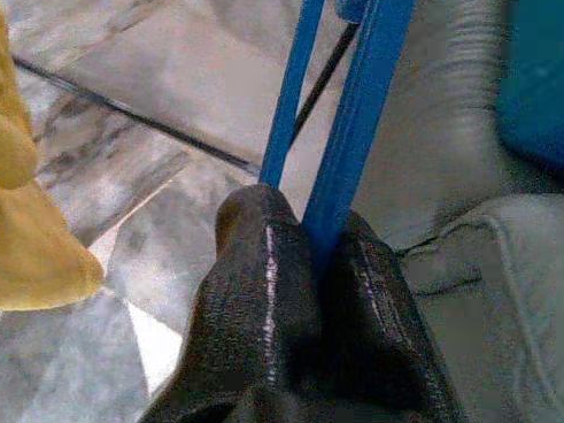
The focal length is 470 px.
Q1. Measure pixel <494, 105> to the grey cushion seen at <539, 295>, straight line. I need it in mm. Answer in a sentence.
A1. Pixel <494, 105> and the grey cushion seen at <539, 295> are 245 mm apart.

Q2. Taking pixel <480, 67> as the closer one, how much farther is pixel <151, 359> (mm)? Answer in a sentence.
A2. The range offset of pixel <151, 359> beyond pixel <480, 67> is 146 mm.

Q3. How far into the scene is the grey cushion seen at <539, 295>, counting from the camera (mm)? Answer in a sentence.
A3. The depth of the grey cushion seen at <539, 295> is 354 mm.

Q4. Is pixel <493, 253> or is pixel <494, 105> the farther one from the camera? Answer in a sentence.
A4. In terms of distance to the camera, between pixel <493, 253> and pixel <494, 105> the larger belongs to pixel <494, 105>.

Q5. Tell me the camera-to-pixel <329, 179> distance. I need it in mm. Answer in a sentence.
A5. Looking through the camera, pixel <329, 179> is about 75 mm away.

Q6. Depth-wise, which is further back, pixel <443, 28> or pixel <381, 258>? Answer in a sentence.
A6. Between pixel <443, 28> and pixel <381, 258>, the more distant from the lens is pixel <443, 28>.

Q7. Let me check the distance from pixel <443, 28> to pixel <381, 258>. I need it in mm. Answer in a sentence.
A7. Pixel <443, 28> and pixel <381, 258> sit about 629 mm from each other.

